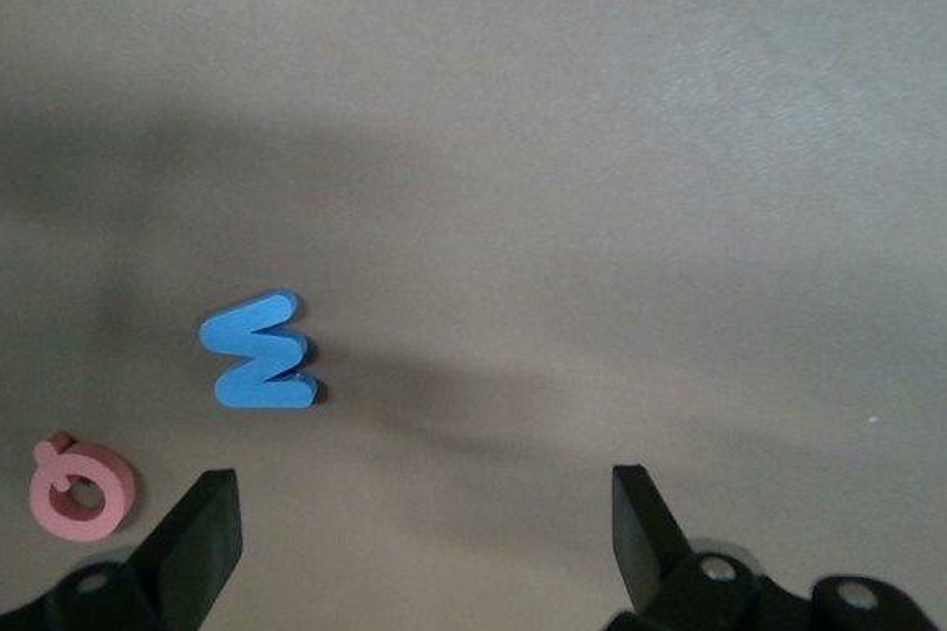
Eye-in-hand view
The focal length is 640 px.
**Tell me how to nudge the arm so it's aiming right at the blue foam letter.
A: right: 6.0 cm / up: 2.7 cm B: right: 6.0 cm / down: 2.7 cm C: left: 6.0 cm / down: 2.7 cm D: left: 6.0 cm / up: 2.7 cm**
D

